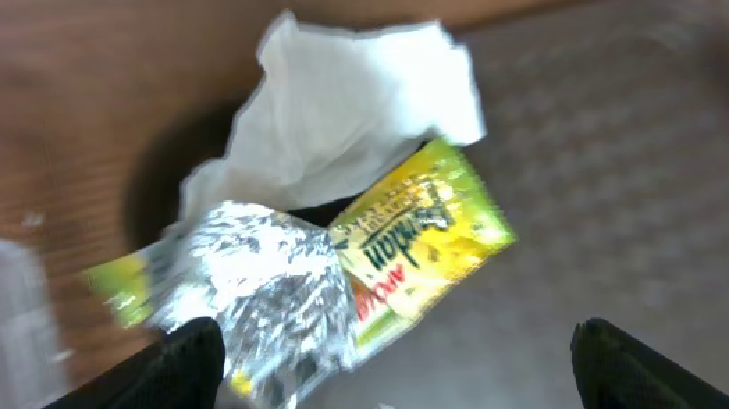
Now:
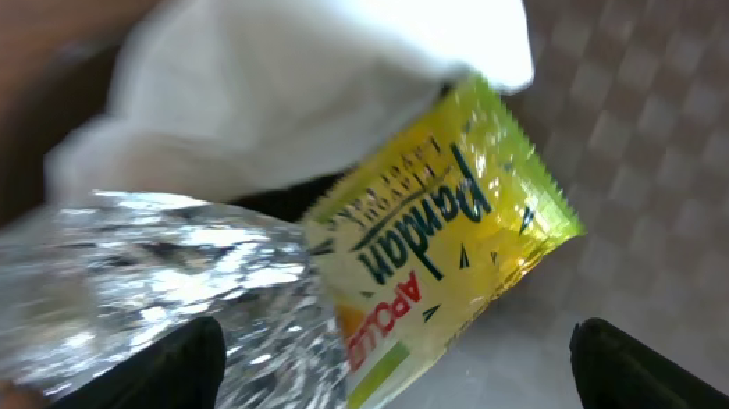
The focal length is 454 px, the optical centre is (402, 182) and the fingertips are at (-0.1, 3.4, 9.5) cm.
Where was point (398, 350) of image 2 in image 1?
[390, 314]
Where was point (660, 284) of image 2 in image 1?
[570, 277]
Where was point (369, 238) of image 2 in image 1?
[371, 240]
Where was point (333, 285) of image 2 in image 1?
[347, 270]
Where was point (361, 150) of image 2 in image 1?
[366, 183]
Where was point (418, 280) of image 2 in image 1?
[403, 269]
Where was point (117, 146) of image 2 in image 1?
[220, 177]
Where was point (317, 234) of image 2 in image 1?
[338, 236]
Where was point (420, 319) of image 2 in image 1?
[404, 294]
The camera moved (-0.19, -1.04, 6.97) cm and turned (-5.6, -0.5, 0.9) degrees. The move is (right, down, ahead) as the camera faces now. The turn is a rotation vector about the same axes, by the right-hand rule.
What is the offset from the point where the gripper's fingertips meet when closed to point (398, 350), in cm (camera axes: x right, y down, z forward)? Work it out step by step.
In image 1: (390, 314)
Lens distortion: small
Without the rotation = (390, 314) rotated by (5.6, 0.5, -0.9) degrees = (396, 267)
Parallax in y = 267 - 350 = -83 px
Pixels from centre = 267 - 182 = 85 px
Depth = (focal length * move down - pixels from centre * move ahead) / parallax = (454 * (-1.04) - 85 * 6.97) / (-83) = (-472.16 - 592.45) / (-83) = -1064.61 / (-83) = 12.8 cm
Right of the camera = (x - centre x) * depth / focal length = (398 - 402) * 12.8 / 454 = -0.1 cm
Down from the camera = (y - centre y) * depth / focal length = (350 - 182) * 12.8 / 454 = 4.7 cm
From the fingertips = (right, down, depth) - fingertips = (-0.1, 4.7, 12.8) - (-0.1, 3.4, 9.5) = (0.0, 1.3, 3.3) cm
If I closed now, would that point be between the fingertips? no
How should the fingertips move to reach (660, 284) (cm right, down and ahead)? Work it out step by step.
In image 1: (570, 277)
Lens distortion: small
Without the rotation = (570, 277) rotated by (5.6, 0.5, -0.9) degrees = (573, 229)
Parallax in x = 573 - 660 = -87 px
Pixels from centre = 573 - 402 = 171 px
Depth = (focal length * move right - pixels from centre * move ahead) / parallax = (454 * (-0.19) - 171 * 6.97) / (-87) = (-86.26 - 1191.87) / (-87) = -1278.13 / (-87) = 14.7 cm
Right of the camera = (x - centre x) * depth / focal length = (660 - 402) * 14.7 / 454 = 8.4 cm
Down from the camera = (y - centre y) * depth / focal length = (284 - 182) * 14.7 / 454 = 3.3 cm
From the fingertips = (right, down, depth) - fingertips = (8.4, 3.3, 14.7) - (-0.1, 3.4, 9.5) = (8.5, -0.1, 5.2) cm
If I closed now, would that point be between the fingertips? no
